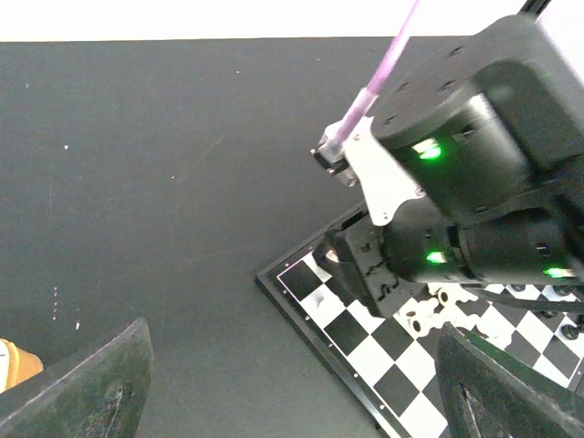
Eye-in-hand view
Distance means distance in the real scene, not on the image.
The direct distance between the point at 525,115 and the point at 131,215 works out to 0.34m.
The direct distance between the point at 64,422 and the point at 452,215 works out to 0.15m.
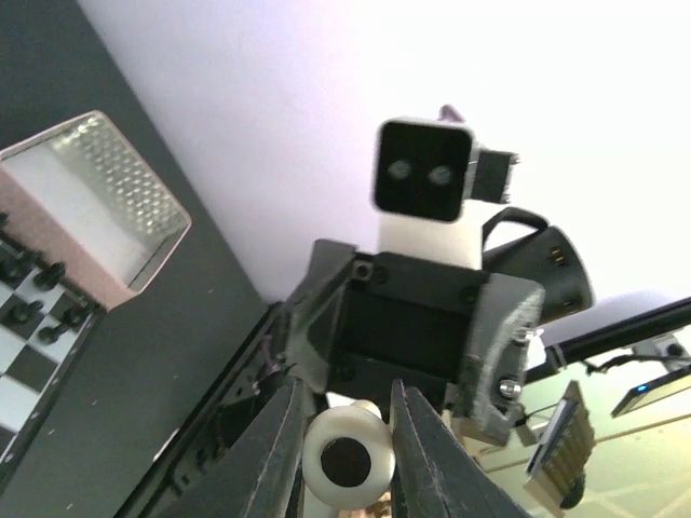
The direct distance between the point at 576,266 and the point at 444,133 works out to 0.13m.
The direct distance between the point at 186,95 and the point at 383,291 works out to 0.65m.
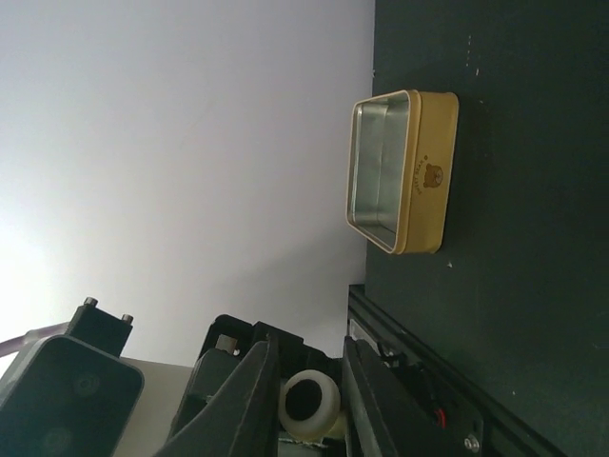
The direct distance between the point at 481,419 and the point at 367,58 works out to 0.60m.
The direct distance between the point at 204,157 and the point at 565,165 works out to 0.53m.
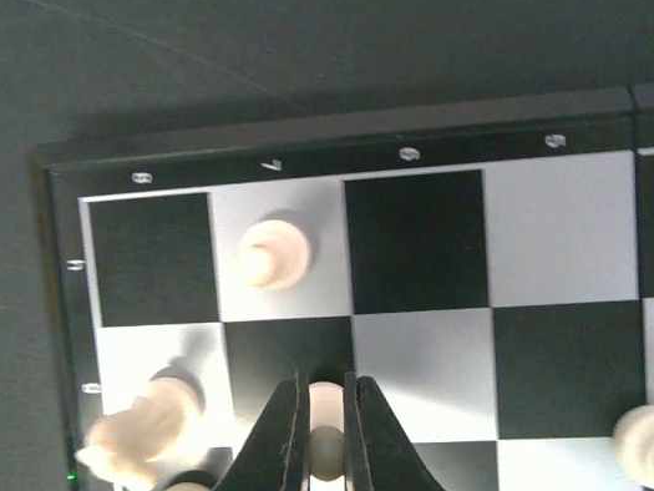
The direct distance between the point at 343,59 and the point at 35,470 works out to 0.15m.
The direct distance between the point at 67,423 and the point at 470,77 works out to 0.14m.
